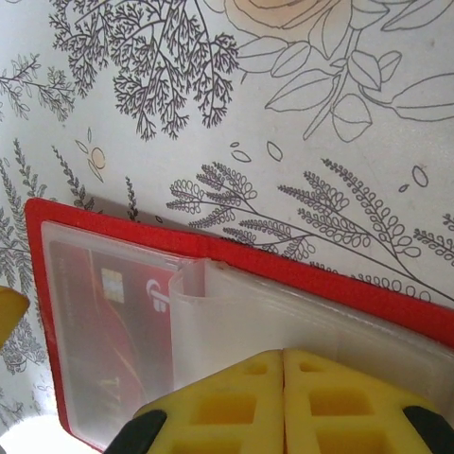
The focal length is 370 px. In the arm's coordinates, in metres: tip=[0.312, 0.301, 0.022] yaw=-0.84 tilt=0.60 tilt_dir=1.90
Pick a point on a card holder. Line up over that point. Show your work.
Card holder: at (352, 288)
Going straight down, the gripper lands at: (300, 351)
Error right in the picture: about 0.016 m
Error up in the picture: about 0.022 m
Picture right, in the arm's axes = (cos(yaw), sin(yaw)) = (cos(-0.84), sin(-0.84)) = (0.667, -0.745)
Picture up, in the arm's axes = (-sin(yaw), cos(yaw)) = (0.745, 0.667)
Move = error right * picture right + error up * picture up = 0.016 * (0.667, -0.745) + 0.022 * (0.745, 0.667) = (0.027, 0.003) m
New position = tip + move = (0.312, 0.301) + (0.027, 0.003) = (0.339, 0.304) m
Distance to move = sqrt(0.027^2 + 0.003^2) = 0.027 m
Lined up before moving (within 0.02 m)? 0.027 >= 0.02, so no
